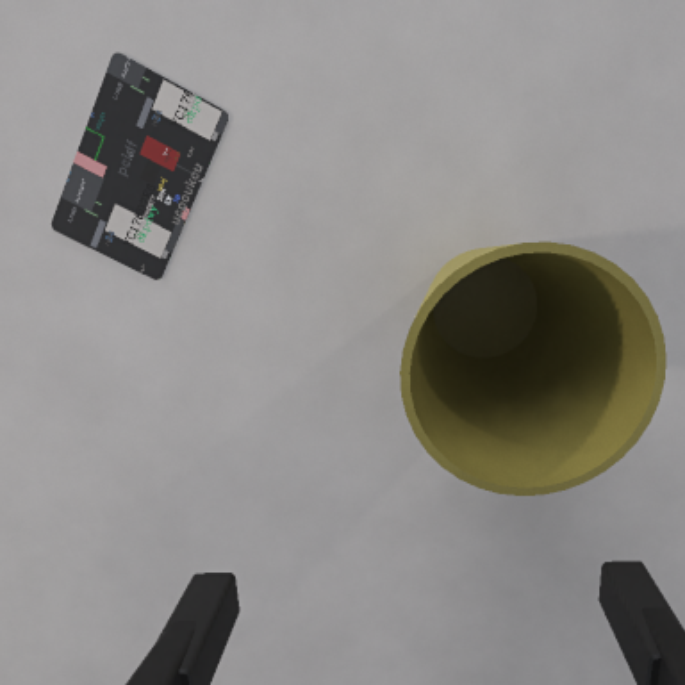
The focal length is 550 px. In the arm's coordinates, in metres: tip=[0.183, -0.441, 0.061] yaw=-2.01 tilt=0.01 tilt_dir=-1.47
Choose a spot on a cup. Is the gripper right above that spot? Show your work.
Cup: at (532, 368)
Going straight down, the gripper lands at: (411, 368)
Gap right in the image ≈ 0.054 m
Gap up in the image ≈ 0.009 m
Image right, in the arm's axes = (cos(yaw), sin(yaw)) = (cos(-2.01), sin(-2.01)) = (-0.425, -0.905)
Image up, in the arm's axes = (-sin(yaw), cos(yaw)) = (0.905, -0.425)
Move = gap right * image right + gap up * image up = 0.054 * (-0.425, -0.905) + 0.009 * (0.905, -0.425) = (-0.015, -0.053) m
New position = tip + move = (0.183, -0.441) + (-0.015, -0.053) = (0.168, -0.494) m
Length of the move = sqrt((-0.015)^2 + (-0.053)^2) = 0.055 m
Lined up (within 0.02 m)? 0.055 >= 0.02, so no
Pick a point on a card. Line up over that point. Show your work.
Card: at (138, 166)
Going straight down, the gripper lands at: (411, 368)
Gap right in the image ≈ -0.123 m
Gap up in the image ≈ 0.100 m
Image right, in the arm's axes = (cos(yaw), sin(yaw)) = (cos(-2.01), sin(-2.01)) = (-0.425, -0.905)
Image up, in the arm's axes = (-sin(yaw), cos(yaw)) = (0.905, -0.425)
Move = gap right * image right + gap up * image up = -0.123 * (-0.425, -0.905) + 0.100 * (0.905, -0.425) = (0.143, 0.069) m
New position = tip + move = (0.183, -0.441) + (0.143, 0.069) = (0.326, -0.372) m
Length of the move = sqrt(0.143^2 + 0.069^2) = 0.159 m
Lined up before moving (within 0.02 m)? 0.159 >= 0.02, so no
